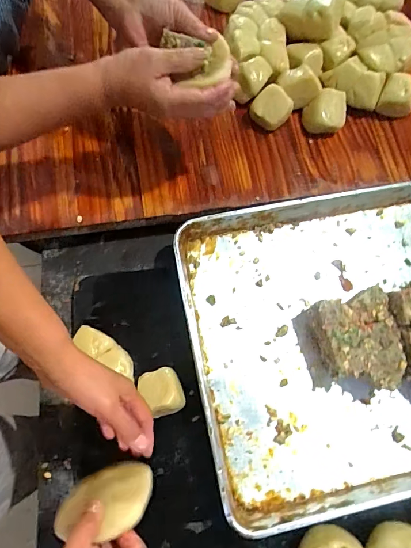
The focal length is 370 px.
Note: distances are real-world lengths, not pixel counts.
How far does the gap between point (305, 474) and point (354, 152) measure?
1.593 feet

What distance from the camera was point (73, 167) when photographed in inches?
22.76

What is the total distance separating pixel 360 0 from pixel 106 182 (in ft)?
1.801

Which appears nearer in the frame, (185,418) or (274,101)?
(185,418)

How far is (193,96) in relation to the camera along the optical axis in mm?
425

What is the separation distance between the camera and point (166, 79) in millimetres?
411

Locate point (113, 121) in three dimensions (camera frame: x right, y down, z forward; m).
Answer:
(-0.144, -0.238, 0.579)

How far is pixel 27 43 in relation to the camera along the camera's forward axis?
62.8 cm

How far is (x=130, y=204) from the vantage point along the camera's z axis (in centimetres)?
55.9

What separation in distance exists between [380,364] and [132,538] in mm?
350

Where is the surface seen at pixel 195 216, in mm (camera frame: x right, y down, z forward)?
(-15, -86, 556)

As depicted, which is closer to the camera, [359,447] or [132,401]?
[132,401]

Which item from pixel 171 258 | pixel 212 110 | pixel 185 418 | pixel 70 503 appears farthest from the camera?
pixel 171 258

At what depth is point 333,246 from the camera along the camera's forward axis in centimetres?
58.8

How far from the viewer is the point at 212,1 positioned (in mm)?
659

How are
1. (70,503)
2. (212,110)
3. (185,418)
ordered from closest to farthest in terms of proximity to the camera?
(70,503) < (212,110) < (185,418)

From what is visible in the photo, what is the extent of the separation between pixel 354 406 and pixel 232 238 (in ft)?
0.969

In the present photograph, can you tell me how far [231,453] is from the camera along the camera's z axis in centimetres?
48.6

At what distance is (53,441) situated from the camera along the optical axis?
0.506 meters

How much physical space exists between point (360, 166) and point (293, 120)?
13.3cm

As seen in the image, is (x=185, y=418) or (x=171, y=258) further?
(x=171, y=258)

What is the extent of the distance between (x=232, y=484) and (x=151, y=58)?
1.682ft

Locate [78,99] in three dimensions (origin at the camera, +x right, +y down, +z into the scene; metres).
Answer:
(-0.143, -0.196, 0.420)
